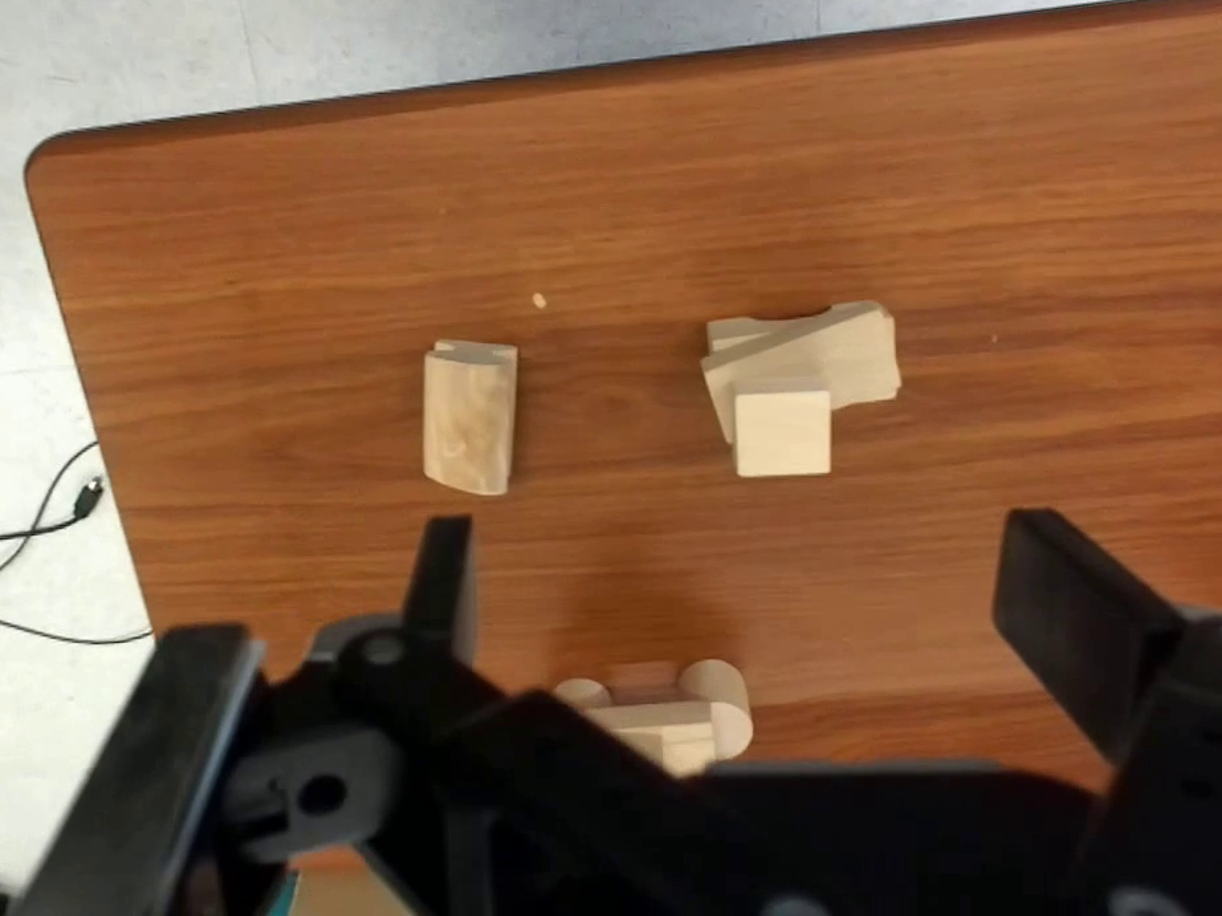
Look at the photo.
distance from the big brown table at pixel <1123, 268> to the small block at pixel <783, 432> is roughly 6 in
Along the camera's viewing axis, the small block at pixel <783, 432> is 13 in out.
